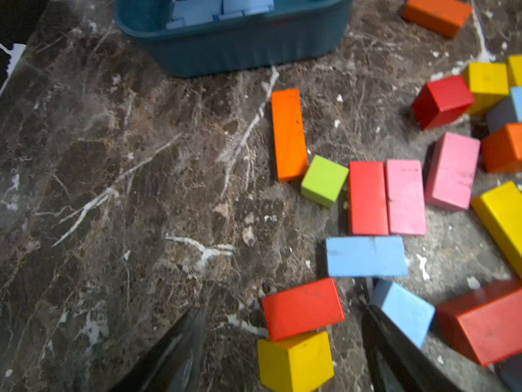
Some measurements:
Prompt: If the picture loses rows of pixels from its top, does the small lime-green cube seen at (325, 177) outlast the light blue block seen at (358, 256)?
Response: No

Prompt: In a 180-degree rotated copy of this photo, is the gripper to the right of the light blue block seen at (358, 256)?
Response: Yes

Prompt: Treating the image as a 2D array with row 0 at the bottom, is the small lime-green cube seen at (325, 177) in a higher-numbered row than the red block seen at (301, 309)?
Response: Yes

